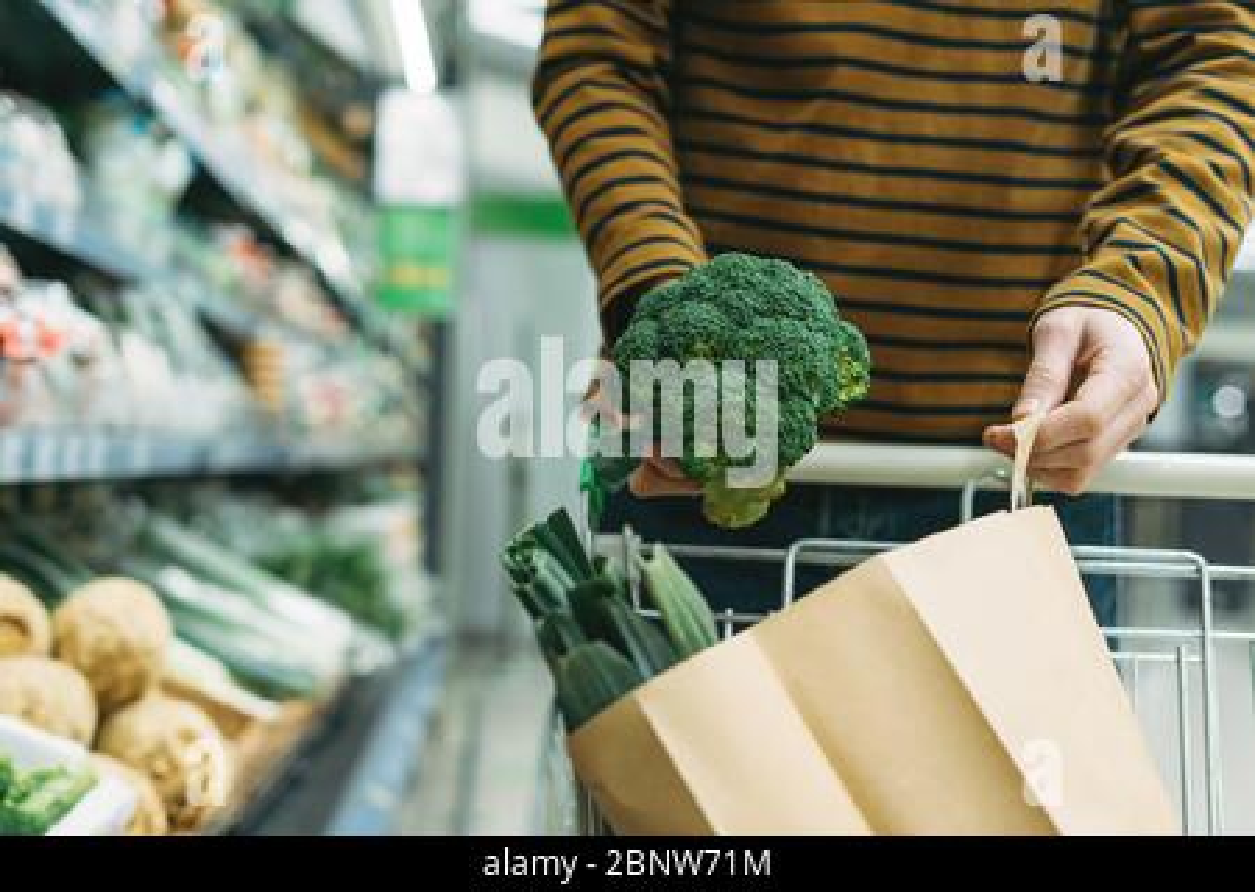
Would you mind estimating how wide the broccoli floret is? ~0.15 meters
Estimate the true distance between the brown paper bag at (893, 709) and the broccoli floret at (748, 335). ~0.26 meters
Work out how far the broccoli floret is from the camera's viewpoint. ~1.45 meters
